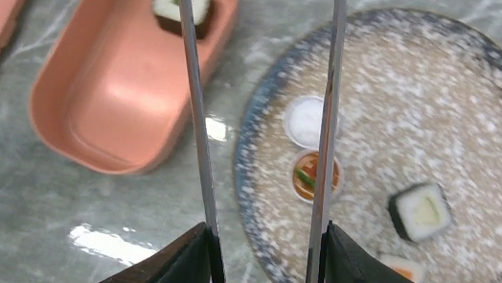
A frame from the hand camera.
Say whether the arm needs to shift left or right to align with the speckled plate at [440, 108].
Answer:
right
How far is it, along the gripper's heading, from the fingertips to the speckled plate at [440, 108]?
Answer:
18.0 centimeters
